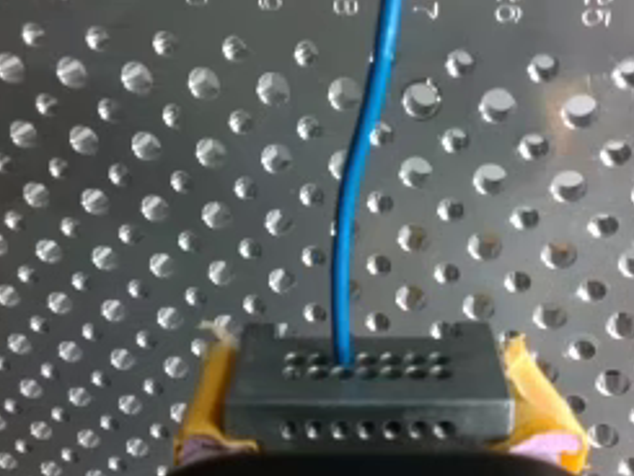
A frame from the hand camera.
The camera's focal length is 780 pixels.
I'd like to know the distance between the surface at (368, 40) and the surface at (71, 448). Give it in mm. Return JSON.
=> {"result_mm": 199}
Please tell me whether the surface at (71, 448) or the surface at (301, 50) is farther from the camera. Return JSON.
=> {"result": "surface at (71, 448)"}
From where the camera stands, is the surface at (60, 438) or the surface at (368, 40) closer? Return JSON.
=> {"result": "surface at (368, 40)"}
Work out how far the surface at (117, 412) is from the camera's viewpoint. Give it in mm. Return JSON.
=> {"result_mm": 286}
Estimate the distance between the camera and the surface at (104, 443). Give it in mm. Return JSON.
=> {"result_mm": 296}
